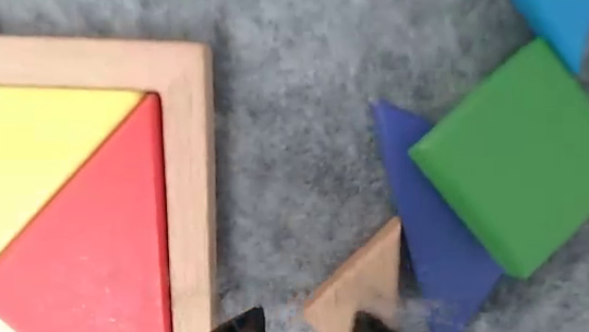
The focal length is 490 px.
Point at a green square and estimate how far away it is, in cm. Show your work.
Position in the image: (525, 159)
Endpoints: (471, 93), (581, 223)
Apparent size = sqrt((581 - 471)**2 + (223 - 93)**2) = 170 px
True size ~ 3.3 cm
Depth = focal length * true size / apparent size = 490 * 3.3 / 170 = 9.5 cm
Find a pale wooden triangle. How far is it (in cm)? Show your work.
Position in the image: (364, 284)
Endpoints: (346, 262), (395, 316)
Apparent size = sqrt((395 - 346)**2 + (316 - 262)**2) = 73 px
True size ~ 1.8 cm
Depth = focal length * true size / apparent size = 490 * 1.8 / 73 = 12.1 cm
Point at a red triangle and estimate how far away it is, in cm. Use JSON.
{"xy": [79, 284], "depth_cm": 11.8}
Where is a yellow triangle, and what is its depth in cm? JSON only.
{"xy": [17, 142], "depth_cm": 10.6}
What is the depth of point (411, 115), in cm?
10.3
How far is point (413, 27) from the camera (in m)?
0.103
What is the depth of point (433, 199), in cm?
10.9
